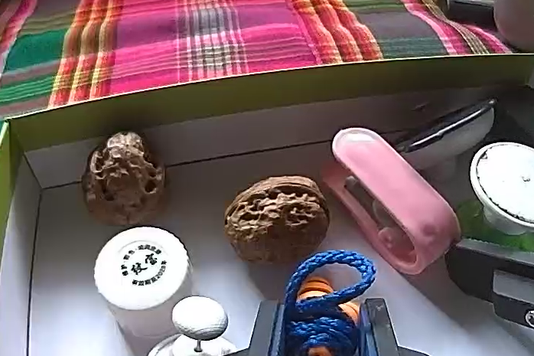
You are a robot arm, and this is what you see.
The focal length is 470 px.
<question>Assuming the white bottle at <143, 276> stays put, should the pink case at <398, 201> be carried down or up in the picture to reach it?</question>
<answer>down</answer>
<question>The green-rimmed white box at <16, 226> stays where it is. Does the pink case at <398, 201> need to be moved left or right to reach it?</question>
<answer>left</answer>
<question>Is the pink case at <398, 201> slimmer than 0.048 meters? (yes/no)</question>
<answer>yes</answer>
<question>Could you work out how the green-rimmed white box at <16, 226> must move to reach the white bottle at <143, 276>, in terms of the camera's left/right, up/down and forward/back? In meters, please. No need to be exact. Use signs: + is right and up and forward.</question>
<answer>(0.05, -0.01, -0.01)</answer>
